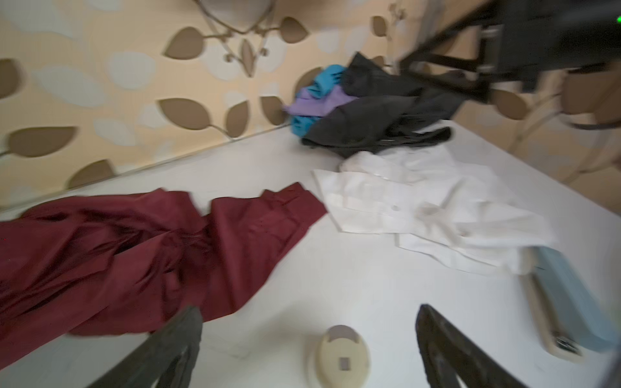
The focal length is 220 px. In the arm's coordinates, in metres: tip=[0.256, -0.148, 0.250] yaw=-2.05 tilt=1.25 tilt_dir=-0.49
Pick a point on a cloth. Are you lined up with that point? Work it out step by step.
Cloth: pixel (406, 191)
Spot straight below the gripper: (302, 386)
Gap right in the picture ≈ 0.206 m
Gap up in the picture ≈ 0.277 m
Picture right, in the arm's axes = (cos(yaw), sin(yaw)) = (cos(-2.05), sin(-2.05)) = (-0.461, -0.887)
Picture up, in the arm's axes = (-sin(yaw), cos(yaw)) = (0.887, -0.461)
Move = gap right × picture right + gap up × picture up = 0.206 × (-0.461, -0.887) + 0.277 × (0.887, -0.461) = (0.151, -0.310) m
New position = tip + move = (0.256, -0.148) + (0.151, -0.310) = (0.407, -0.458) m
Distance to move = √(0.151² + (-0.310)²) = 0.345 m
Lined up (within 0.02 m)? 0.345 ≥ 0.02, so no
